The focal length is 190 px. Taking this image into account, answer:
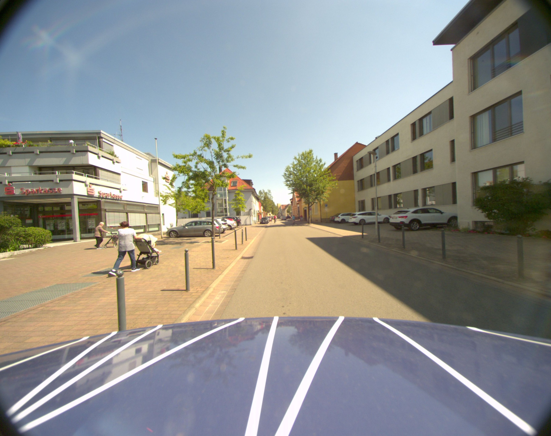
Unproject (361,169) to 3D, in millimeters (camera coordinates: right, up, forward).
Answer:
(13238, 7892, 30157)

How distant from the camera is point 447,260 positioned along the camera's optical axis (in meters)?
6.22

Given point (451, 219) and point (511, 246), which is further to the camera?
point (451, 219)

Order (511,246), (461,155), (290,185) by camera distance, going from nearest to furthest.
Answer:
(511,246) < (461,155) < (290,185)

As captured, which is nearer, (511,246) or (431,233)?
(511,246)

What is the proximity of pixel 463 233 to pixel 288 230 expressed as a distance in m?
13.5

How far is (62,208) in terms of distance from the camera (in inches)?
693

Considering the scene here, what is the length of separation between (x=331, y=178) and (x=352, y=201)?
820 centimetres

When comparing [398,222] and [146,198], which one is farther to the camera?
[146,198]

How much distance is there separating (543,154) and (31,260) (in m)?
23.6

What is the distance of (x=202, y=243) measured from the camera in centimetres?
1325

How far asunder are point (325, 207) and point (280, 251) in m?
24.5

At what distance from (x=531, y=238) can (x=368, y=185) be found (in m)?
21.6

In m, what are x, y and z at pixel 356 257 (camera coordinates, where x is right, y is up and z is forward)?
(3.05, -1.40, 7.35)

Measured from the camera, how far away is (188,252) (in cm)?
988

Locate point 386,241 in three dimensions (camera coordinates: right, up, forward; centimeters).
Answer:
(587, -114, 1036)

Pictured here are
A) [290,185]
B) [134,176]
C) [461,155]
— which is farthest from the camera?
[290,185]

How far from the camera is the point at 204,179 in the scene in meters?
11.7

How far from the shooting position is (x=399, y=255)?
724 cm

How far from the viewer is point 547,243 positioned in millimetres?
7162

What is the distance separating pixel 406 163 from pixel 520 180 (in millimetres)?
11564

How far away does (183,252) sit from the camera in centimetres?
987

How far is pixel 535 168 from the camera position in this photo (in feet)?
27.8
